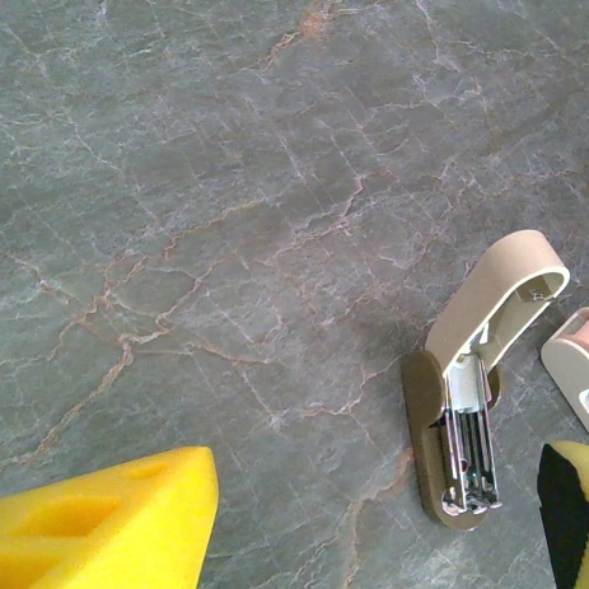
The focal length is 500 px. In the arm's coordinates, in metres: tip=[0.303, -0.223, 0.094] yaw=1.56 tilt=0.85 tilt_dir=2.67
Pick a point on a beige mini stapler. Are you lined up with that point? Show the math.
Beige mini stapler: pixel (450, 379)
Where the gripper would land, going straight down: (268, 455)
Gap right in the image ≈ 0.059 m
Gap up in the image ≈ 0.024 m
Image right, in the arm's axes = (cos(yaw), sin(yaw)) = (cos(1.56), sin(1.56)) = (0.011, 1.000)
Image up, in the arm's axes = (-sin(yaw), cos(yaw)) = (-1.000, 0.011)
Move = gap right · image right + gap up · image up = 0.059 · (0.011, 1.000) + 0.024 · (-1.000, 0.011) = (-0.023, 0.059) m
Target = tip + move = (0.303, -0.223) + (-0.023, 0.059) = (0.280, -0.164) m
Length of the move = √((-0.023)² + 0.059²) = 0.063 m
Lined up (within 0.02 m)? 0.063 ≥ 0.02, so no
